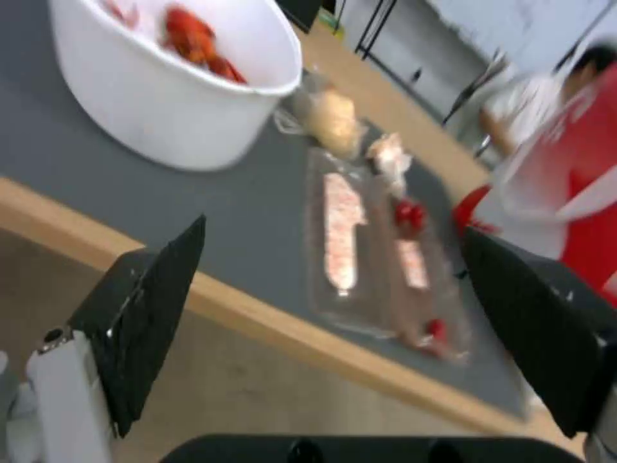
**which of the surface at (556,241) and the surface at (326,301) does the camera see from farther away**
the surface at (556,241)

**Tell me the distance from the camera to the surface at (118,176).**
9.7 in

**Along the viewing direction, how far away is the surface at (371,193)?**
18.1 in

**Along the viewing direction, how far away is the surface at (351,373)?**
11.9 in

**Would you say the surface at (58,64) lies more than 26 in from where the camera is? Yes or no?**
no

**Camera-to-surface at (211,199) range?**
11.4 in

